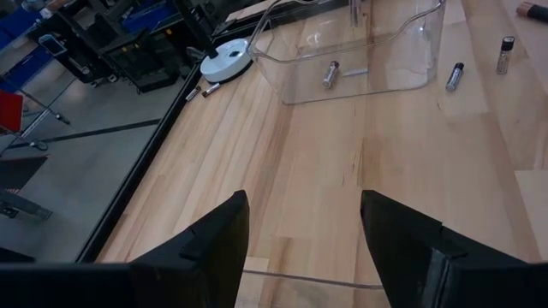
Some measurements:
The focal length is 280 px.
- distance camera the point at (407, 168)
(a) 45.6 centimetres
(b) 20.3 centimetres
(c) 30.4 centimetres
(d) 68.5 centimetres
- (c)
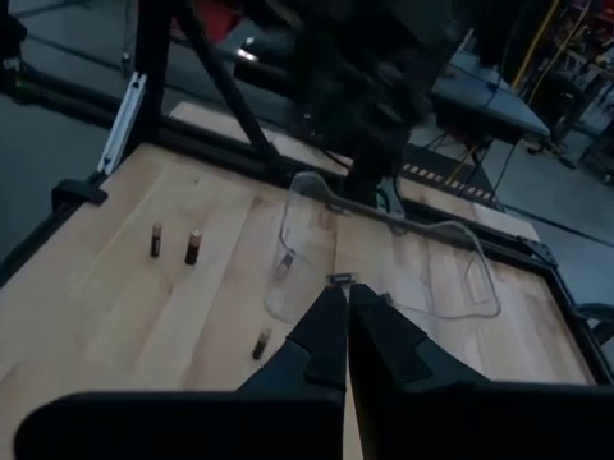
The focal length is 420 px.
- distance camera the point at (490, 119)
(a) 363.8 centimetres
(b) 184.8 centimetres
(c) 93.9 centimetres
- (c)
